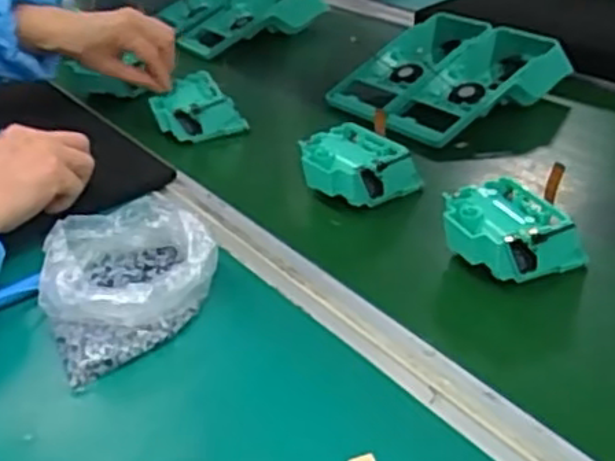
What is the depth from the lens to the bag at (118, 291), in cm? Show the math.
Edge pixels: (42, 312), (217, 244)
True size parallel to the image plane ≈ 12.3 cm
Size in pixels = √((217 − 42)² + (312 − 244)²) = 188 px
Focal length ≈ 800 px
Depth = focal length × true size / size in pixels = 800 × 12.3 / 188 = 52.3 cm
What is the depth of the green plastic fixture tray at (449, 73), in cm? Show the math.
Edge pixels: (326, 100), (571, 65)
True size parallel to the image plane ≈ 24.7 cm
Size in pixels = √((571 − 326)² + (100 − 65)²) = 247 px
Depth = focal length × true size / size in pixels = 800 × 24.7 / 247 = 80.0 cm
